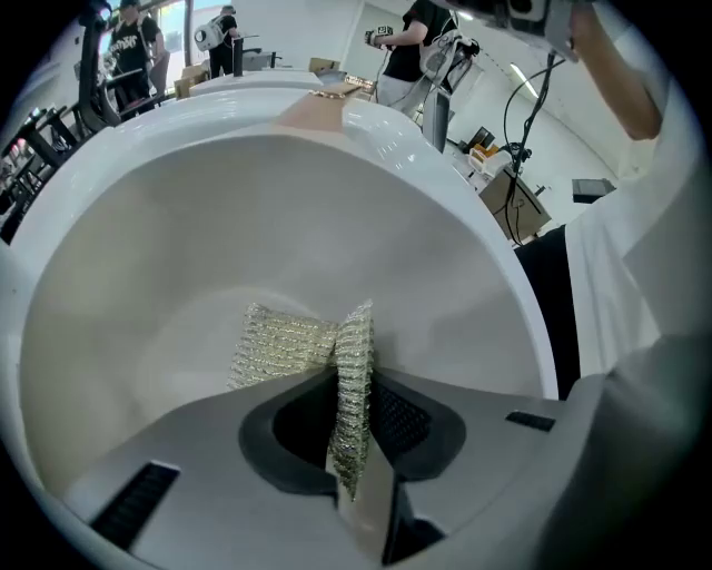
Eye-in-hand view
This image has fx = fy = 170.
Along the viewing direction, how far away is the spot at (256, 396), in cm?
6.0 centimetres
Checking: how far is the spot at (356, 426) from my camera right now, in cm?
8.5 centimetres
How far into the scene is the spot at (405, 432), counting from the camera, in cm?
6.3 centimetres
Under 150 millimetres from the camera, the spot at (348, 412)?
Yes
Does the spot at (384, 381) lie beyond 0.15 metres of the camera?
No
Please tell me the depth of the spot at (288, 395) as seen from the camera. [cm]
6.5 centimetres
